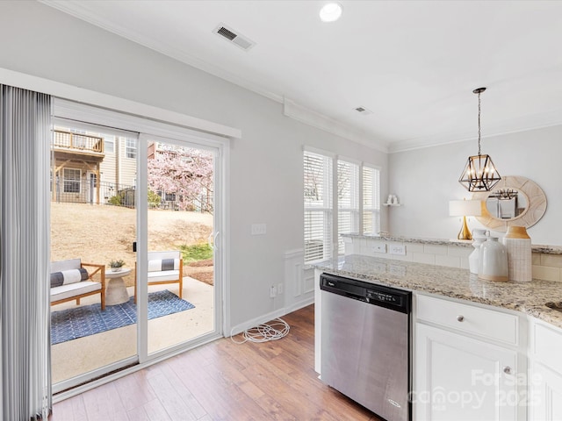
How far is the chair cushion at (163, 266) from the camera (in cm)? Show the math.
Endpoints: (148, 266), (179, 264)
True span ≈ 29.3 cm
Span in pixels = √((179 − 148)² + (266 − 264)²) = 31 px
Focal length ≈ 260 px
Depth = focal length × true span / span in pixels = 260 × 29.3 / 31 = 245.7 cm
